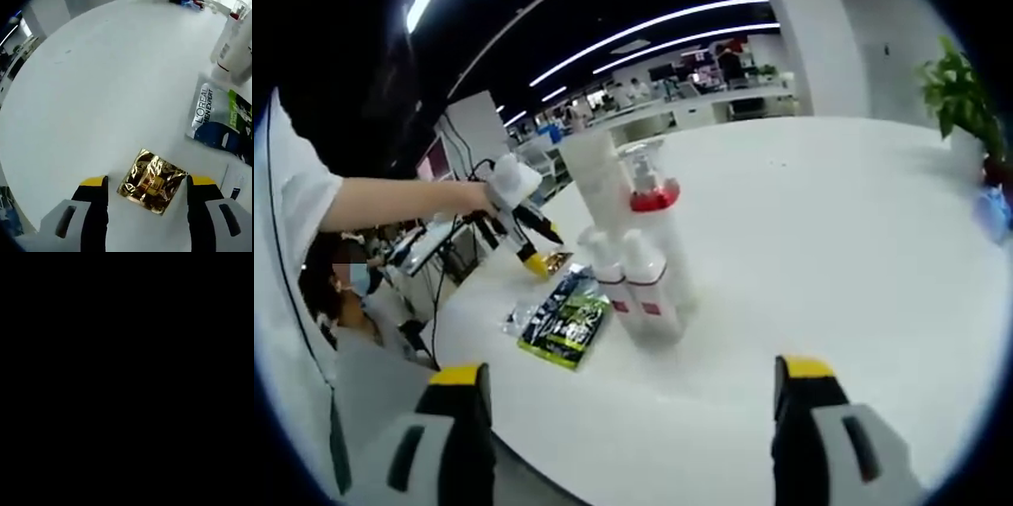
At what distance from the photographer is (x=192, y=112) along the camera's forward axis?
0.417 ft

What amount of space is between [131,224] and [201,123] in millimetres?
163

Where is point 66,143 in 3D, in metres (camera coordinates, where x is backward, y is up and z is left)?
(-0.147, -0.024, 0.089)

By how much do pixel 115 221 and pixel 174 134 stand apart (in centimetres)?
13.9

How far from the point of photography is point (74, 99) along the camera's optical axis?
167mm

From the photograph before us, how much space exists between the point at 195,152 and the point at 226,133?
0.192ft

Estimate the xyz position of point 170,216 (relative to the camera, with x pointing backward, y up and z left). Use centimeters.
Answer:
(-9.6, -11.3, -5.0)

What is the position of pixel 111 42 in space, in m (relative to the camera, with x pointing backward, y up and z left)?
(-0.201, 0.189, 0.042)

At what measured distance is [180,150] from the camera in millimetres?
118

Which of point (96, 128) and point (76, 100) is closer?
point (96, 128)

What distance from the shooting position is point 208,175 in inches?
4.00

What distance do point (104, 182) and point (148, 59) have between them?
0.19m

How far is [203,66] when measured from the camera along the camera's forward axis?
0.15 m

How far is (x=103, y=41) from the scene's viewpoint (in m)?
0.21

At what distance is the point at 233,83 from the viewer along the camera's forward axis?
4.99 inches

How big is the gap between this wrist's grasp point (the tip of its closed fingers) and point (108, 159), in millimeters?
42

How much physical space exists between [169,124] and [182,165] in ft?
0.17

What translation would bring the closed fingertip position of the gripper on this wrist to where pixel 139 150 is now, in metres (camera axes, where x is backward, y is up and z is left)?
(-0.005, 0.025, 0.001)

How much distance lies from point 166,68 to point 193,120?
0.314 ft

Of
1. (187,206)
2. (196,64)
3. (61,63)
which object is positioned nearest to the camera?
(187,206)

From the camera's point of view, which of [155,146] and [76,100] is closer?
[155,146]

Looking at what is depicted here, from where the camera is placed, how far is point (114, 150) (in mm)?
132

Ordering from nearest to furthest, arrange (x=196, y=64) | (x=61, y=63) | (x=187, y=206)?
(x=187, y=206), (x=196, y=64), (x=61, y=63)

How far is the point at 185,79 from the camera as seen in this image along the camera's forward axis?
143 mm

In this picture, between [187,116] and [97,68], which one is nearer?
[187,116]

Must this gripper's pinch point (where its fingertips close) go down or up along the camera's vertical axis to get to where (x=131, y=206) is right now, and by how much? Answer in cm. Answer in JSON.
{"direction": "down", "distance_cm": 4.2}

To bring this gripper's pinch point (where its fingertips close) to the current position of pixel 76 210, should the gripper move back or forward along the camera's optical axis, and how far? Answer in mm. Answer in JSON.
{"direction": "back", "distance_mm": 71}
